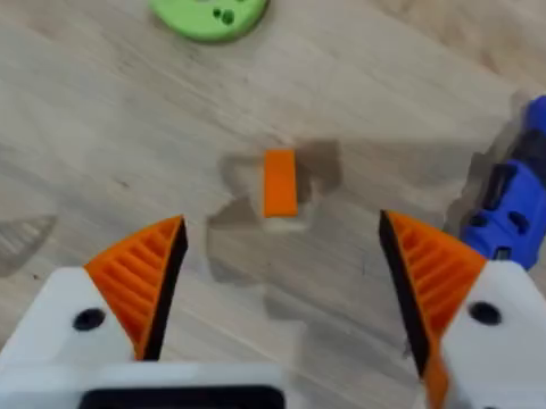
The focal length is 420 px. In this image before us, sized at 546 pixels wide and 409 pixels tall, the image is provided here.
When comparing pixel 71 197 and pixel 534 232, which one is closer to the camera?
pixel 534 232

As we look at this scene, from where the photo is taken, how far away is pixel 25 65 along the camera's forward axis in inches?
12.87

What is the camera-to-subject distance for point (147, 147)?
0.329 metres

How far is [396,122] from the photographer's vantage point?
12.58 inches

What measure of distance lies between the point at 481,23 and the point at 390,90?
3.30 inches

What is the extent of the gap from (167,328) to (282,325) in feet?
0.311

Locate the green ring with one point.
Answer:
(209, 14)

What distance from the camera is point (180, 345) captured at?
346 mm

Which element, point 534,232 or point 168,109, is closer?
point 534,232

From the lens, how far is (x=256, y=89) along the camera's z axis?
32.2 centimetres

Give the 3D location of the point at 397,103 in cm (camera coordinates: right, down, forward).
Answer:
(9.6, -7.8, 31.8)

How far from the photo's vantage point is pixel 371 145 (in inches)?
12.68

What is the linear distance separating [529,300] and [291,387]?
0.265m

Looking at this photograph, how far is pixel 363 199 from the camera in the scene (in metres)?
0.326

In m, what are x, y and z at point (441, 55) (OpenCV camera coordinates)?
(0.128, -0.114, 0.314)

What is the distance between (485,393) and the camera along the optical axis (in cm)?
9.9

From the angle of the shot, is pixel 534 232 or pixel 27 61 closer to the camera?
pixel 534 232

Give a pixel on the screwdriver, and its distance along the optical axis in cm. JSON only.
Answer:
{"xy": [528, 186], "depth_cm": 28.4}

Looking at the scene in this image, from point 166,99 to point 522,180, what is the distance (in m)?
0.267
